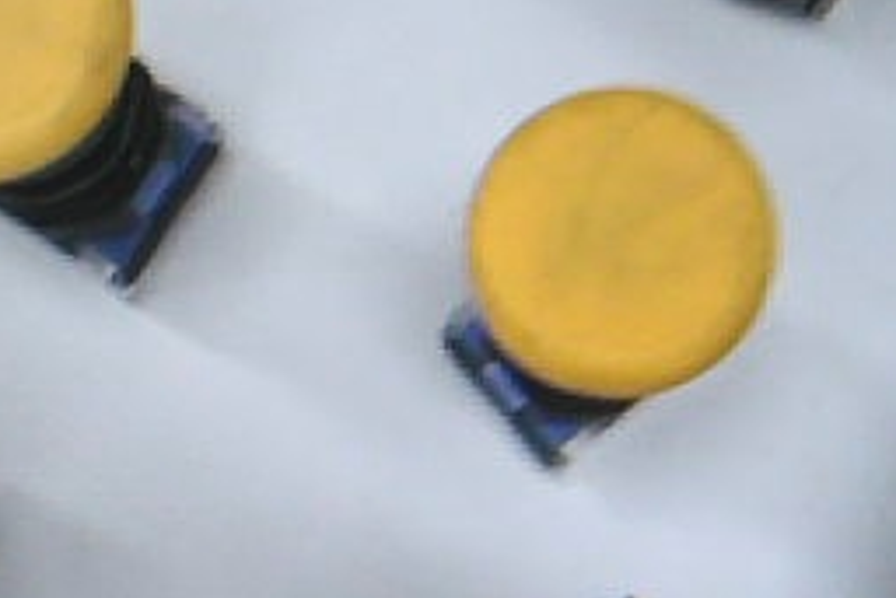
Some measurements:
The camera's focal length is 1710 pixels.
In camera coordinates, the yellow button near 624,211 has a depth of 21 centimetres.
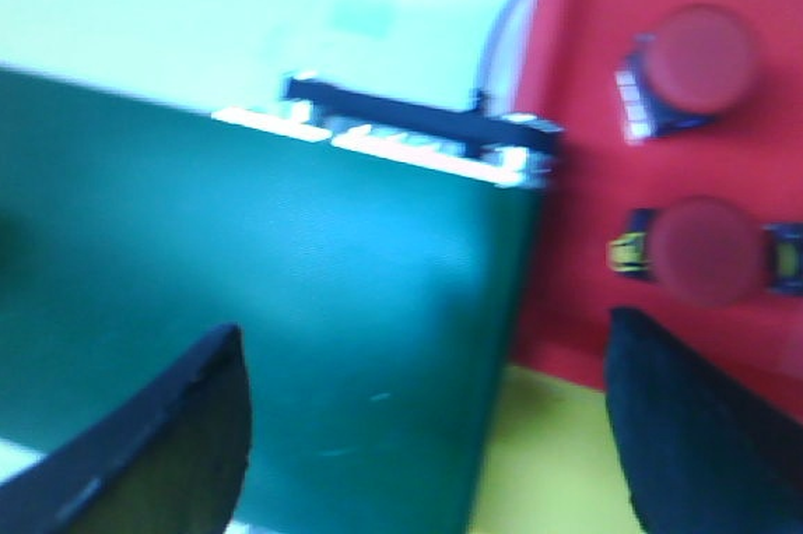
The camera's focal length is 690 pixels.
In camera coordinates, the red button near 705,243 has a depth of 23 centimetres.
